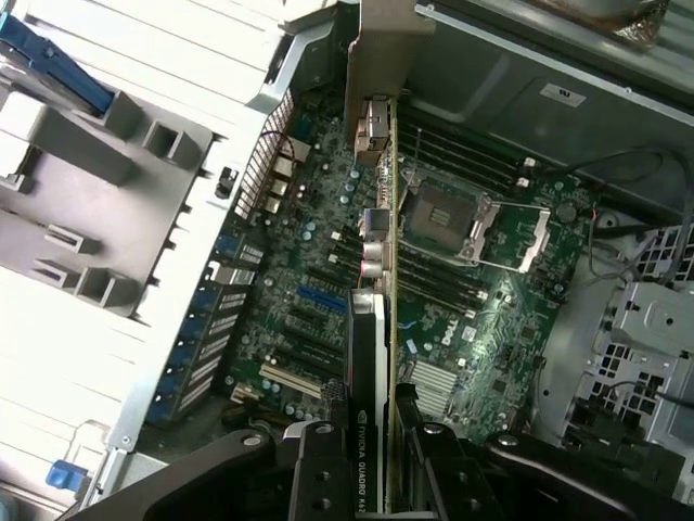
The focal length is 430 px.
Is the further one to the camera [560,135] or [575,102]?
[560,135]

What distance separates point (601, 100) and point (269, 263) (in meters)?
0.302

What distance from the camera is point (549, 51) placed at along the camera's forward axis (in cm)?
27.2

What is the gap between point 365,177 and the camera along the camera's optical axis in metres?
0.416

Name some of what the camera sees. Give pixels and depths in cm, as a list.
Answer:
- CPU socket (450, 217): 41.6 cm

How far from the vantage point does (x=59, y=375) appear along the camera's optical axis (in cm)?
42.4

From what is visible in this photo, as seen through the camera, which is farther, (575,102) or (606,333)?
(606,333)

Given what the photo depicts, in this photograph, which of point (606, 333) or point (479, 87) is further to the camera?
point (606, 333)

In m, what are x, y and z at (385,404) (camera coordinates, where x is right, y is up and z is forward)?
(0.013, -0.044, 0.137)

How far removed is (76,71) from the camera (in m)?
0.340

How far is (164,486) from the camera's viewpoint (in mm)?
81

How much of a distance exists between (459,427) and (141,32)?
1.688 feet

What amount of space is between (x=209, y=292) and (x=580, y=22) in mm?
468

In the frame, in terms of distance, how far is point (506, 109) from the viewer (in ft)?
1.198

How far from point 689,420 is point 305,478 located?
38.7 centimetres

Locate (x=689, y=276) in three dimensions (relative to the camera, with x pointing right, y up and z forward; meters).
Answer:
(0.296, -0.009, 0.363)

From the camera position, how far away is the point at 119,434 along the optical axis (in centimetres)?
25.6

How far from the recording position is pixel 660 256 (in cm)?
40.3
